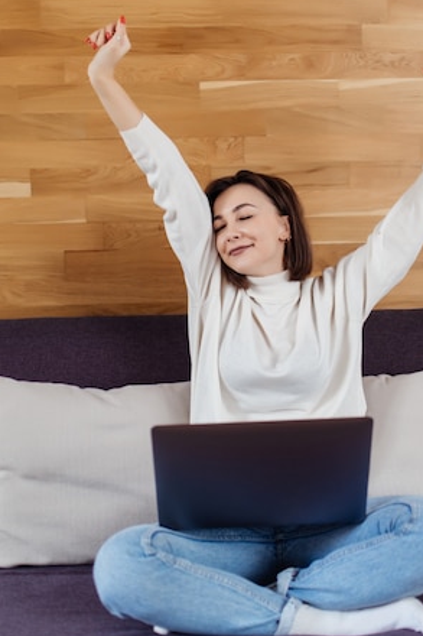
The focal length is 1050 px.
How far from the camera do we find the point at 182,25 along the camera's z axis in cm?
265

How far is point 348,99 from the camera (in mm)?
2676

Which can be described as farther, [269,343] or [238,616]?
[269,343]

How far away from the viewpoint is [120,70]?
264 cm

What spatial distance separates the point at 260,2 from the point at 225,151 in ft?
1.28

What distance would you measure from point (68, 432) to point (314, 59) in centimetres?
115

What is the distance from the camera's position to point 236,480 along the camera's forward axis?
1.81 m

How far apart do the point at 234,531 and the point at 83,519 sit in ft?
1.17

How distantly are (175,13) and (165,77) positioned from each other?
0.16 metres

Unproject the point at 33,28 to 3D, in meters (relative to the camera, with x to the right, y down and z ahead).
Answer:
(-0.45, -0.73, 2.64)

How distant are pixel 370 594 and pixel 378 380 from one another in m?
0.59

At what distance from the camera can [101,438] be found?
224 cm

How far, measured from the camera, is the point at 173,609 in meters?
1.82

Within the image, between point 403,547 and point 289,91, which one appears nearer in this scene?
point 403,547

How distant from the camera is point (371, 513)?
199 centimetres

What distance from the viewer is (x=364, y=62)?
2.67 metres

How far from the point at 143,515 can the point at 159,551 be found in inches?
14.0

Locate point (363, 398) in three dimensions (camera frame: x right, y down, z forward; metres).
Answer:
(0.32, 0.17, 2.22)

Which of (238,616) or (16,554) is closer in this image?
(238,616)

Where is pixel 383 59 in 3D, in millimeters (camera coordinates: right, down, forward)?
(442, -662, 2667)

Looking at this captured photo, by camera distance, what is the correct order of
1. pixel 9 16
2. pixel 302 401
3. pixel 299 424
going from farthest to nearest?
pixel 9 16, pixel 302 401, pixel 299 424

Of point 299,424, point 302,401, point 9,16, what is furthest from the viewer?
point 9,16

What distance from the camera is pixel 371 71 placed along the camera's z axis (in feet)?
8.77
